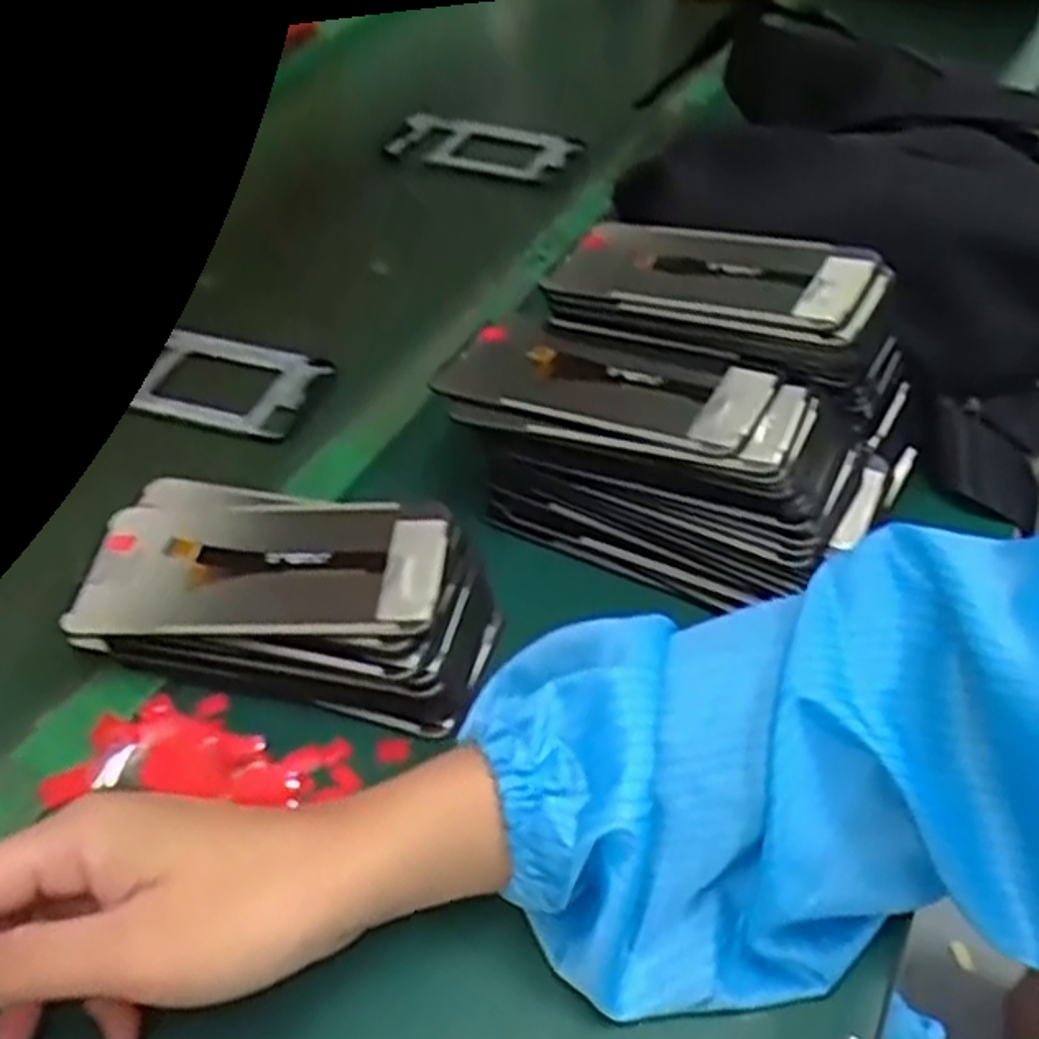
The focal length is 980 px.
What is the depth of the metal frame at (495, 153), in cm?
77.3
